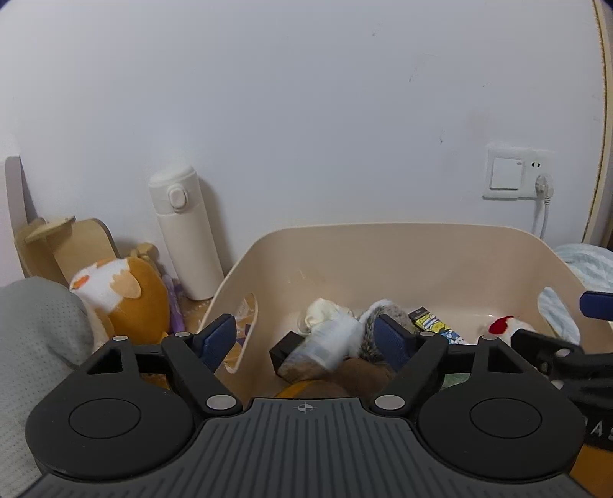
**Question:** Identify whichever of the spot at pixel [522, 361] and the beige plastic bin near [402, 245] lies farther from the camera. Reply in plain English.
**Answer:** I'd go with the beige plastic bin near [402, 245].

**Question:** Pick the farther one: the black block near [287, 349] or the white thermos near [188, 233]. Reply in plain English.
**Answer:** The white thermos is the more distant one.

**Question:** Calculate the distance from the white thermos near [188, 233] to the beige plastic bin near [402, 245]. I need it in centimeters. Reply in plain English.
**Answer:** 24.9 cm or so.

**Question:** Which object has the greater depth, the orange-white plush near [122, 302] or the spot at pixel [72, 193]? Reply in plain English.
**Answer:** The spot at pixel [72, 193] is the more distant one.

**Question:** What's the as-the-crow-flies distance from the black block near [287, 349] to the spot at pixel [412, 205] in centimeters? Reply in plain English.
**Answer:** About 28.1 cm apart.

